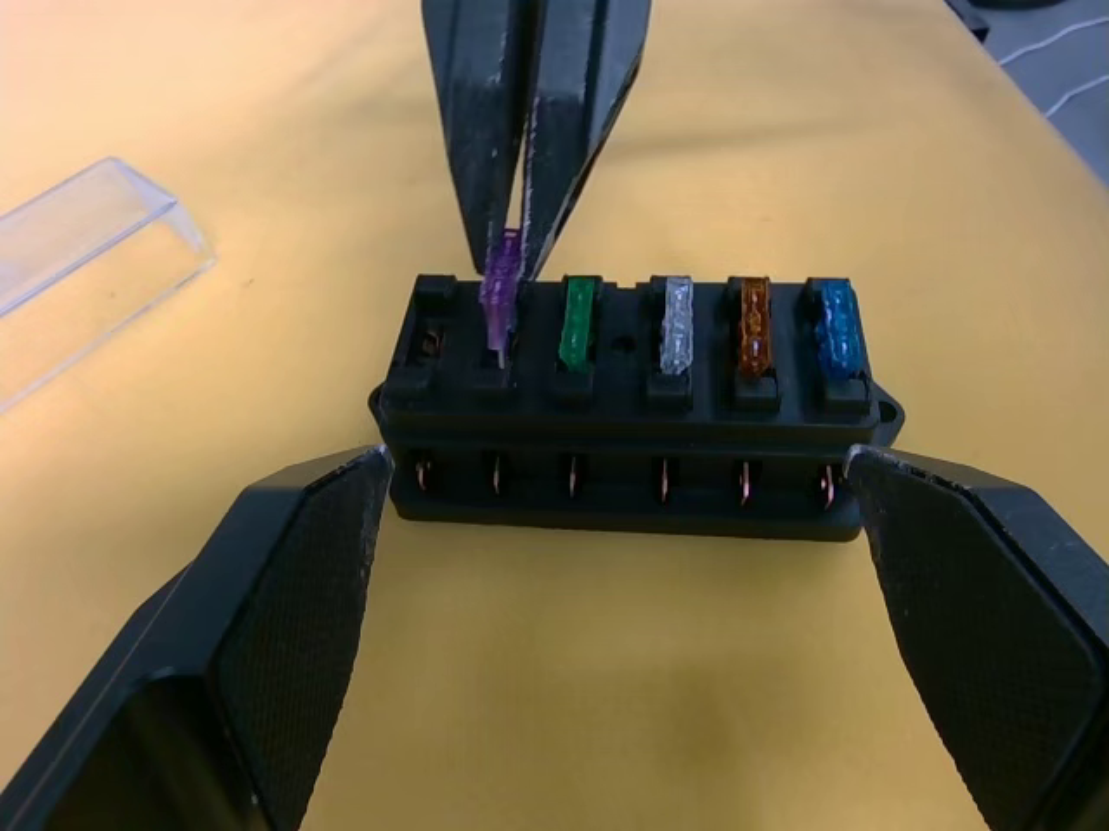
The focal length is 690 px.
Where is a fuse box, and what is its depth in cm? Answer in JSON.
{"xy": [671, 405], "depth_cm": 11.9}
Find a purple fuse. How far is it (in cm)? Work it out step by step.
Location: (503, 276)
Endpoints: (492, 351), (505, 229)
Apparent size = √((505 − 492)² + (351 − 229)²) = 123 px
Real size ≈ 2.1 cm
Depth = focal length × real size ÷ apparent size = 690 × 2.1 ÷ 123 = 11.8 cm
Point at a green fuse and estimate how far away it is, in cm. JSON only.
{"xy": [579, 286], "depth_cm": 12.9}
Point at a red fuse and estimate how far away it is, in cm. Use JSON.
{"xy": [756, 354], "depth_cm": 11.9}
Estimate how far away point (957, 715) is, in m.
0.072
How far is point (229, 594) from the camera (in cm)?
6.1
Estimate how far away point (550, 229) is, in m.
0.107
